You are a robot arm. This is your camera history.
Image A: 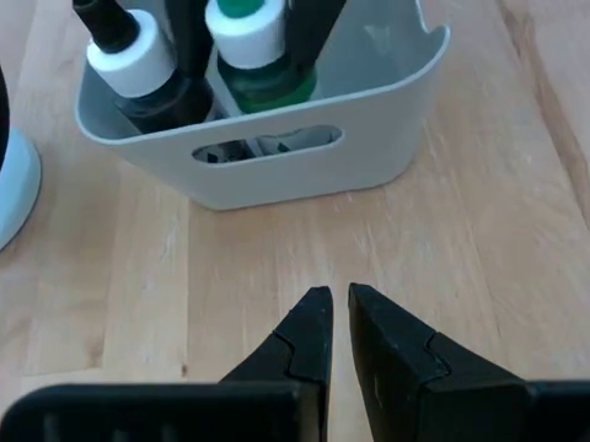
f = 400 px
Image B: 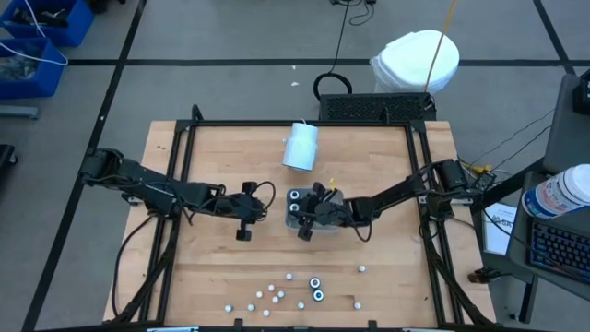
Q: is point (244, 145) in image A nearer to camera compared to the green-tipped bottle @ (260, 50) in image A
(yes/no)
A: no
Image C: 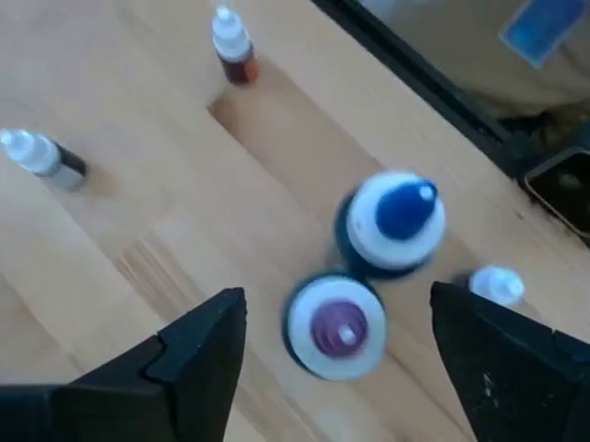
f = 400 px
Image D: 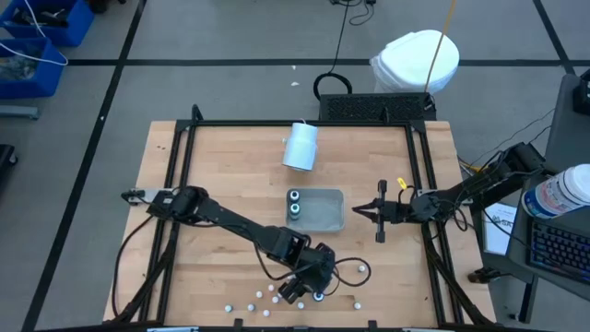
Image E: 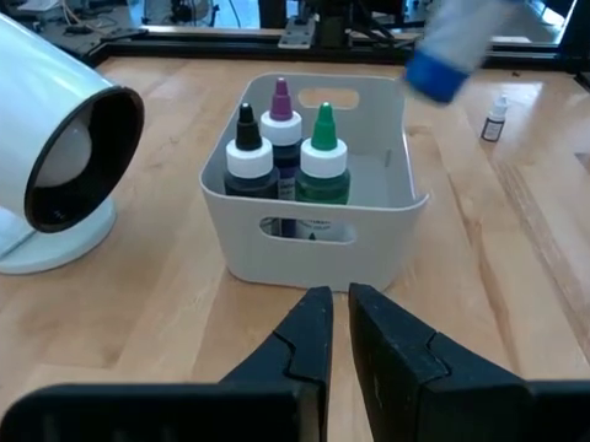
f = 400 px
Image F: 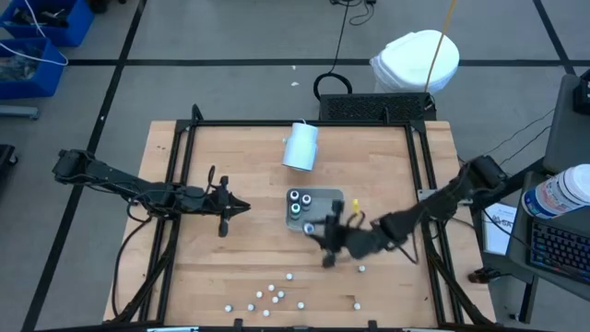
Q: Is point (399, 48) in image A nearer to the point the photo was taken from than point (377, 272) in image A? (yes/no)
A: no
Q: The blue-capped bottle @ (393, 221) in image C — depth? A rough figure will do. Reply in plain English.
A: The distance from the camera to the blue-capped bottle @ (393, 221) in image C is 93 millimetres.
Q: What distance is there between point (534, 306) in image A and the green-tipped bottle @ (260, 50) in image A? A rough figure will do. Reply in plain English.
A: Taking depth into account, point (534, 306) in image A and the green-tipped bottle @ (260, 50) in image A are 141 millimetres apart.
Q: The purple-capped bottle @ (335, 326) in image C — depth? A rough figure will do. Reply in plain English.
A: The picture puts the purple-capped bottle @ (335, 326) in image C at a depth of 87 millimetres.
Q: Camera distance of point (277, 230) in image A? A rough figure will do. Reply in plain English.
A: Point (277, 230) in image A sits 196 millimetres from the camera.
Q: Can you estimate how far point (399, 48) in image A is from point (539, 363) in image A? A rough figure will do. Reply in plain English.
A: Point (399, 48) in image A lies at a distance from point (539, 363) in image A of about 159 millimetres.
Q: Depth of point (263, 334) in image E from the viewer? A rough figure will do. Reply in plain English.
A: Seen from the camera, point (263, 334) in image E lies at a depth of 242 millimetres.
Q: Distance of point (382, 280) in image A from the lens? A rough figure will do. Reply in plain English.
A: Measured from the camera, point (382, 280) in image A is 174 millimetres away.
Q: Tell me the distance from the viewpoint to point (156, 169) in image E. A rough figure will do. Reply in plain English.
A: By my estimate, point (156, 169) in image E is 385 millimetres from the camera.
